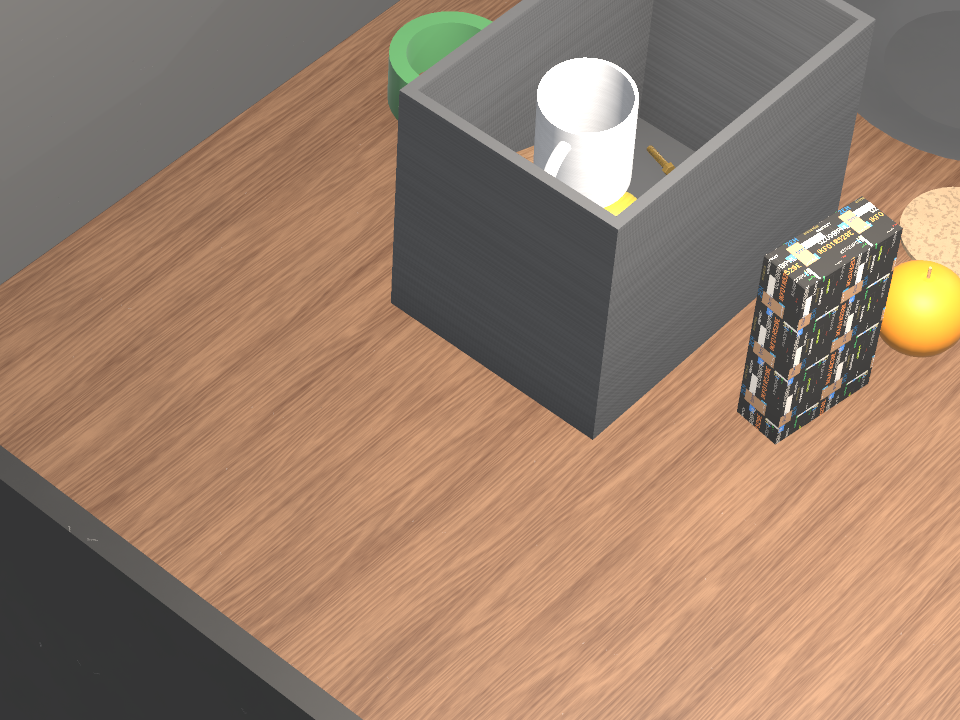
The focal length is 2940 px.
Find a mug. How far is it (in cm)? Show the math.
Pixel: (587, 110)
Opposite edges: (535, 126), (635, 136)
Size in pixels = sqrt((635 - 535)^2 + (136 - 126)^2) = 100 px
Actual size: about 7.2 cm
Depth = focal length * actual size / size in pixels = 2940 * 7.2 / 100 = 211.7 cm
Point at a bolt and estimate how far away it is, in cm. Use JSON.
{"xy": [660, 160], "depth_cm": 234.9}
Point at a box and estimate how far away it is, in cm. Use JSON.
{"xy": [818, 319], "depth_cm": 208.6}
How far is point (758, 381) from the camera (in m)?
2.14
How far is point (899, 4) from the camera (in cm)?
249.2
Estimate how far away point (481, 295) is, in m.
2.15
